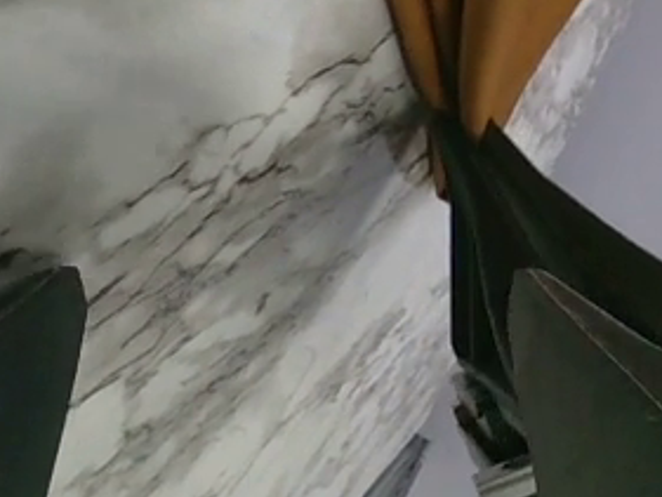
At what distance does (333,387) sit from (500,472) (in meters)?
0.174

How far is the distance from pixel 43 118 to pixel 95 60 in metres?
0.011

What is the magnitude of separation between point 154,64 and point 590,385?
0.081 metres

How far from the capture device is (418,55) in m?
0.243

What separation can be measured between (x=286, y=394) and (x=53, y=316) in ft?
0.634

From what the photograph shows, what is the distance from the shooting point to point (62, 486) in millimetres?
196

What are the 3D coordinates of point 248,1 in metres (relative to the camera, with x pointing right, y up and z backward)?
(-0.014, 0.043, -0.159)

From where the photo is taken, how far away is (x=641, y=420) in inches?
3.51

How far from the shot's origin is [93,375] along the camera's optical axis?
0.181 m

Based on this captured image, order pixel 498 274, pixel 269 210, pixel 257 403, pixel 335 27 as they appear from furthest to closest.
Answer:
pixel 257 403, pixel 498 274, pixel 269 210, pixel 335 27

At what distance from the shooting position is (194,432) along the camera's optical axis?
0.837 ft

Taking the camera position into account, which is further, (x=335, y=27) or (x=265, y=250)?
(x=265, y=250)

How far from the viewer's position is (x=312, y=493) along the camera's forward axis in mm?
470

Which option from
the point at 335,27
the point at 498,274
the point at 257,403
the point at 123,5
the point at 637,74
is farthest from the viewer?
the point at 637,74

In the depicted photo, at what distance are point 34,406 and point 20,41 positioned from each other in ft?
0.165

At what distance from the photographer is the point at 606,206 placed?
2.344ft

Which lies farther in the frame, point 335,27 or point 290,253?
point 290,253

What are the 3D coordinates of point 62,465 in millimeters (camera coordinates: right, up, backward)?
(-55, -44, -191)

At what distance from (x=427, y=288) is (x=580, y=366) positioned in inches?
14.07

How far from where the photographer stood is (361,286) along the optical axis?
34.0cm

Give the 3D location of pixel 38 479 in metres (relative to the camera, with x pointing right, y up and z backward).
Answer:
(-0.041, -0.032, -0.132)

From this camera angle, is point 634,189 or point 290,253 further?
point 634,189

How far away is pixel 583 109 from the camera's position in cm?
70.4
